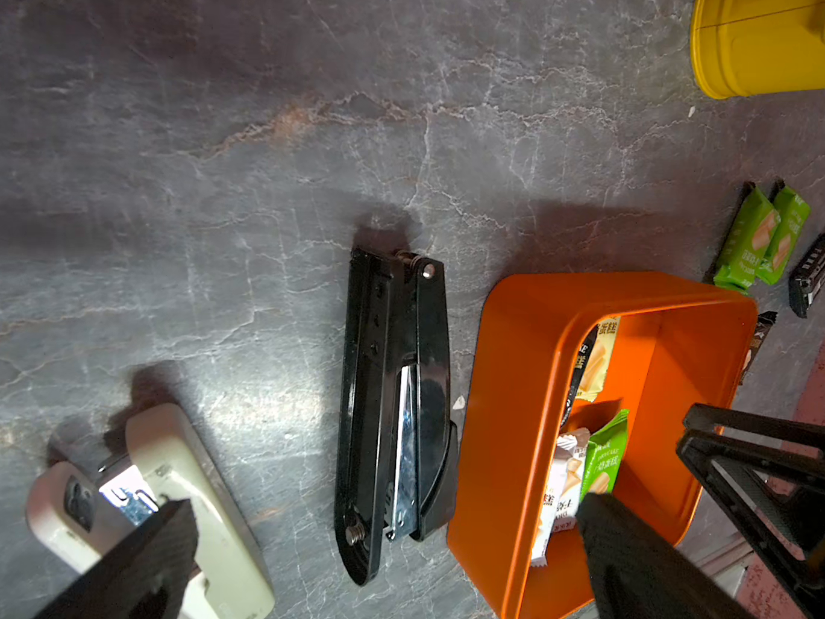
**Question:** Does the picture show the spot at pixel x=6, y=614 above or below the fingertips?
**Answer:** below

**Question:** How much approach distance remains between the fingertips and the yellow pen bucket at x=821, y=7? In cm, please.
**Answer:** 17.4 cm

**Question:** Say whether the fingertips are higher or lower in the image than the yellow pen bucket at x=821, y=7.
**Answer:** lower

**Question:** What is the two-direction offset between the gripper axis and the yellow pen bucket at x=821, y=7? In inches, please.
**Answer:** 8.4 in right; 4.4 in up

